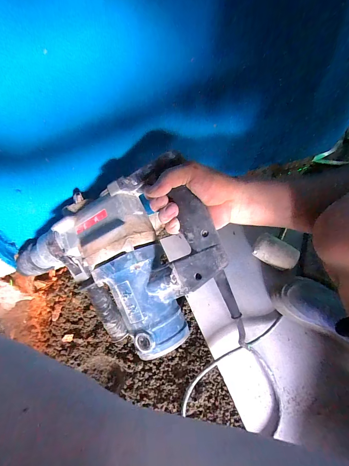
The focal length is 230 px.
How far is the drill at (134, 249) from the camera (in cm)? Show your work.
Opposite edges: (156, 159), (243, 345)
Real size ≈ 31.8 cm
Size in pixels = √((243 − 156)² + (345 − 159)²) = 205 px
Distance from the camera = focal length × real size / size in pixels = 230 × 31.8 / 205 = 35.7 cm
